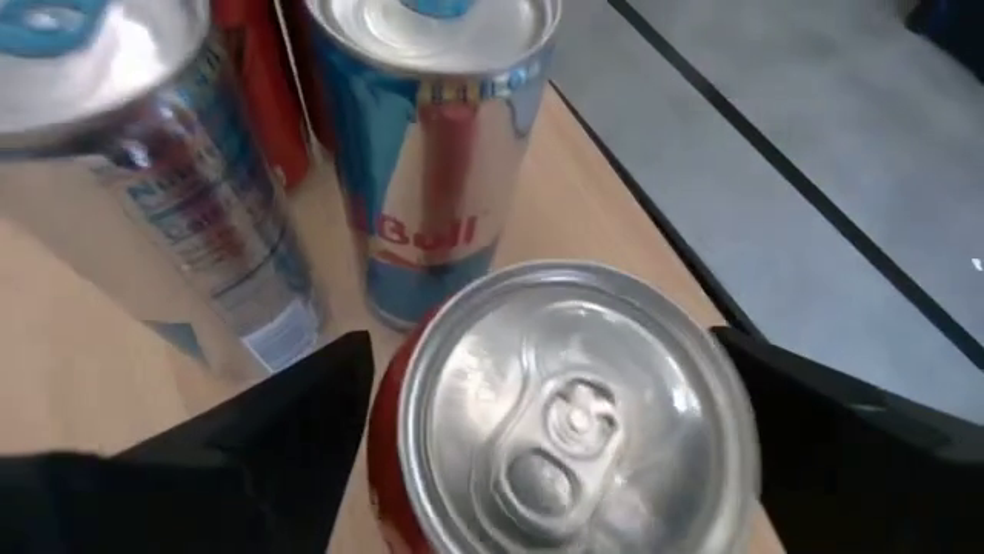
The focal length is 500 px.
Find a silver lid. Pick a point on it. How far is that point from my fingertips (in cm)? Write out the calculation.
Where the fingertips would meet: pixel (538, 365), depth ≈ 10.9 cm
Silver lid: pixel (477, 43), depth ≈ 9.5 cm
Forward = object depth − fingertip depth = 9.5 − 10.9 = -1.4 cm
Right of the fingertips ≈ -1.3 cm
Down from the fingertips ≈ -6.3 cm
Total distance = √(forward² + right² + down²) = √((-1.4)² + (-1.3)² + (-6.3)²) = 6.6 cm
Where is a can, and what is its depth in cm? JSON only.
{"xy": [139, 186], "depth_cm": 9.1}
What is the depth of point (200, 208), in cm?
10.4
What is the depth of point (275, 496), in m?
0.070
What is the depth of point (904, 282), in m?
1.394
